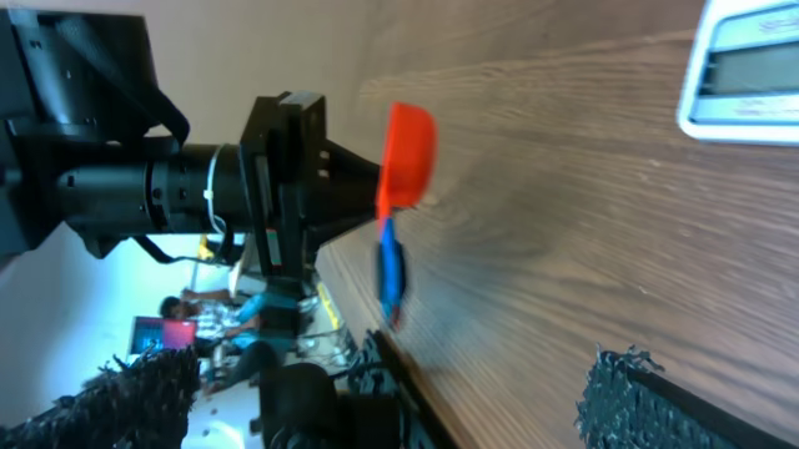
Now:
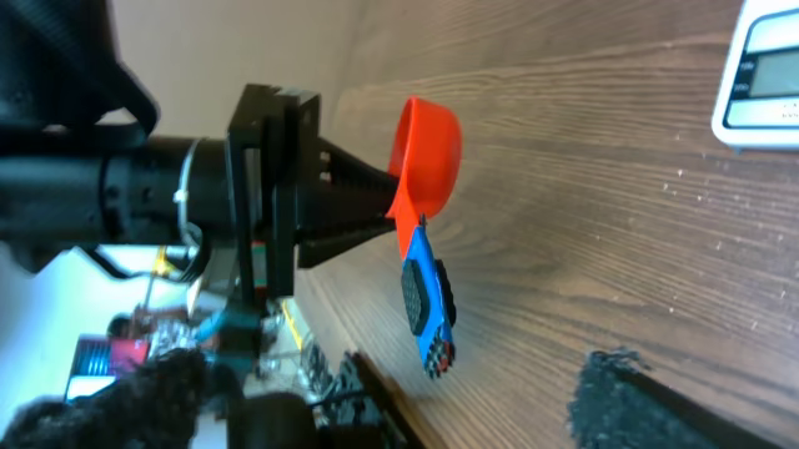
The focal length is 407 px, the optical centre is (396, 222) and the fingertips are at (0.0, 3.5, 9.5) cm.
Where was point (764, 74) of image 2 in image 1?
[726, 72]
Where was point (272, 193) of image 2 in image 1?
[279, 190]
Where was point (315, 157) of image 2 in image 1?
[316, 156]
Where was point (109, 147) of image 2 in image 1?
[152, 156]
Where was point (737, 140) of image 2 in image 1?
[701, 134]
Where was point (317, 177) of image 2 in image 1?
[317, 174]
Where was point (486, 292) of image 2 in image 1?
[487, 274]
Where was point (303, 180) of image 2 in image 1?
[305, 177]
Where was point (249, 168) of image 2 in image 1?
[259, 171]
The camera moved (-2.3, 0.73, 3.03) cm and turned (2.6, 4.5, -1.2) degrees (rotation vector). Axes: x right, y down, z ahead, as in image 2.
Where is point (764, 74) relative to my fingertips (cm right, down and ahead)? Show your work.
Match in image 1: (726, 72)
Lens distortion: small
With the camera's turn undone = (726, 72) rotated by (-2.6, -4.5, 1.2) degrees = (674, 107)
Shift in x = 674 − 764 = -90 px
Pixels from centre = 674 − 396 = 278 px
Depth = (focal length × move right − pixels from centre × move ahead) / shift = (407 × (-2.3) − 278 × 3.03) / (-90) = (-936.1 − 842.34) / (-90) = -1778.44 / (-90) = 19.8 cm
Right of the camera ≈ 18.1 cm
Down from the camera ≈ -7.3 cm
From the fingertips = (right, down, depth) − fingertips = (18.1, -7.3, 19.8) − (0.0, 3.5, 9.5) = (18.1, -10.8, 10.3) cm
Is that point where the fingertips would close? no
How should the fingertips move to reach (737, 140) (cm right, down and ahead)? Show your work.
Match in image 1: (701, 134)
Lens distortion: small
With the camera's turn undone = (701, 134) rotated by (-2.6, -4.5, 1.2) degrees = (653, 163)
Shift in x = 653 − 737 = -84 px
Pixels from centre = 653 − 396 = 257 px
Depth = (focal length × move right − pixels from centre × move ahead) / shift = (407 × (-2.3) − 257 × 3.03) / (-84) = (-936.1 − 778.71) / (-84) = -1714.81 / (-84) = 20.4 cm
Right of the camera ≈ 17.3 cm
Down from the camera ≈ -4.2 cm
From the fingertips = (right, down, depth) − fingertips = (17.3, -4.2, 20.4) − (0.0, 3.5, 9.5) = (17.3, -7.7, 10.9) cm
Is that point where the fingertips would close? no
